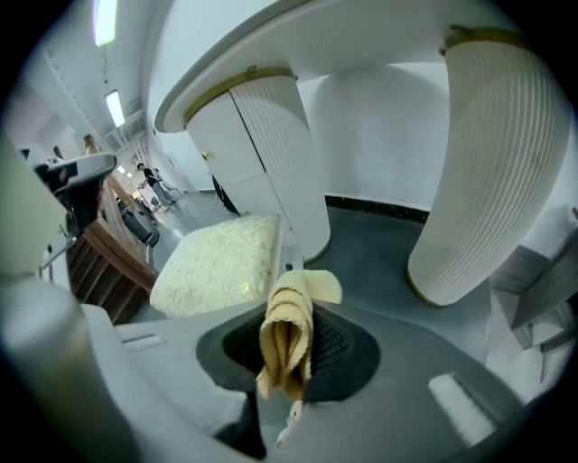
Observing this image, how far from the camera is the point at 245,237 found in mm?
265

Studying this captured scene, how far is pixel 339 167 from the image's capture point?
696 mm

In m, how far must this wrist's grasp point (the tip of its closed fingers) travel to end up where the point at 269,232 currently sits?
0.172

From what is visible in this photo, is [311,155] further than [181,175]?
No

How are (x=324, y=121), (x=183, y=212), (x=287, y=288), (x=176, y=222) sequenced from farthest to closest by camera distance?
(x=183, y=212)
(x=176, y=222)
(x=324, y=121)
(x=287, y=288)

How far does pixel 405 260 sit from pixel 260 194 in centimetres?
68.0

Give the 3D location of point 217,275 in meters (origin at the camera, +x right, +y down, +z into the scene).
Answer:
(-0.124, 0.078, 0.213)

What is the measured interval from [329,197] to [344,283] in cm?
55.9

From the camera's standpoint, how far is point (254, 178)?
37.2 cm

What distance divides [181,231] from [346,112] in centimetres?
209.0

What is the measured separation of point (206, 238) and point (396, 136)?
79.4 centimetres

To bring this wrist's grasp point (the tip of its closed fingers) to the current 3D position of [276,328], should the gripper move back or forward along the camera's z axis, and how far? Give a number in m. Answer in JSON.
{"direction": "back", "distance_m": 0.029}

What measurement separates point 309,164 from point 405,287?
2.009 ft

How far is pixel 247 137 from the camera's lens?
11.55 inches

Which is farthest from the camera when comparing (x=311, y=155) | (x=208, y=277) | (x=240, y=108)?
(x=311, y=155)

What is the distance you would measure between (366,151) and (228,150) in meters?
0.602

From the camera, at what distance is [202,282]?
0.210m

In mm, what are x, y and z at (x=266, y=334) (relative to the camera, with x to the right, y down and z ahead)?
(-14, 65, 73)

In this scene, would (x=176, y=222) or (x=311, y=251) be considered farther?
(x=176, y=222)

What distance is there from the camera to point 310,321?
78 mm

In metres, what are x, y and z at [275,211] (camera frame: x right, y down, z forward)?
(-0.048, -0.065, 0.455)

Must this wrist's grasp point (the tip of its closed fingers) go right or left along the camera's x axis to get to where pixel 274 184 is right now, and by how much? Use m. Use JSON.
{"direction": "left", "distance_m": 0.038}

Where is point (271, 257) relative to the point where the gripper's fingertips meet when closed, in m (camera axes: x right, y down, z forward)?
(-0.024, -0.006, 0.128)

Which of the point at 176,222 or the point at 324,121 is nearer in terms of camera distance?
the point at 324,121

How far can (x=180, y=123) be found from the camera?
30.0 cm

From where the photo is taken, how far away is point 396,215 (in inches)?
26.14

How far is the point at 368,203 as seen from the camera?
2.403ft
